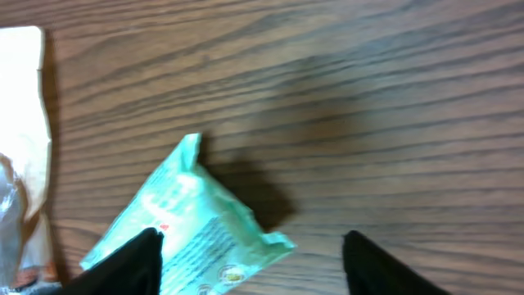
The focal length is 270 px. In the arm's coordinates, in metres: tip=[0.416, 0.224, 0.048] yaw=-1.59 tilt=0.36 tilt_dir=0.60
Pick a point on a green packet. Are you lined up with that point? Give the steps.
Green packet: pixel (219, 249)
Going straight down, the gripper lands at: (280, 195)
Offset right in the image ≈ -0.026 m
Offset up in the image ≈ -0.020 m
Image right, in the arm's axes = (cos(yaw), sin(yaw)) = (cos(-1.59), sin(-1.59)) = (-0.019, -1.000)
Image up, in the arm's axes = (-sin(yaw), cos(yaw)) = (1.000, -0.019)
Move = offset right · image right + offset up · image up = -0.026 · (-0.019, -1.000) + (-0.020) · (1.000, -0.019) = (-0.020, 0.026) m
New position = tip + move = (0.416, 0.224) + (-0.020, 0.026) = (0.396, 0.250) m
Length of the move = √((-0.020)² + 0.026²) = 0.033 m
Lined up (within 0.02 m)? 0.033 ≥ 0.02, so no
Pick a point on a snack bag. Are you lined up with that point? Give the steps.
Snack bag: pixel (28, 277)
Going straight down, the gripper lands at: (280, 195)
Offset right in the image ≈ -0.160 m
Offset up in the image ≈ -0.061 m
Image right, in the arm's axes = (cos(yaw), sin(yaw)) = (cos(-1.59), sin(-1.59)) = (-0.019, -1.000)
Image up, in the arm's axes = (-sin(yaw), cos(yaw)) = (1.000, -0.019)
Move = offset right · image right + offset up · image up = -0.160 · (-0.019, -1.000) + (-0.061) · (1.000, -0.019) = (-0.058, 0.161) m
New position = tip + move = (0.416, 0.224) + (-0.058, 0.161) = (0.358, 0.385) m
Length of the move = √((-0.058)² + 0.161²) = 0.171 m
Lined up (within 0.02 m)? 0.171 ≥ 0.02, so no
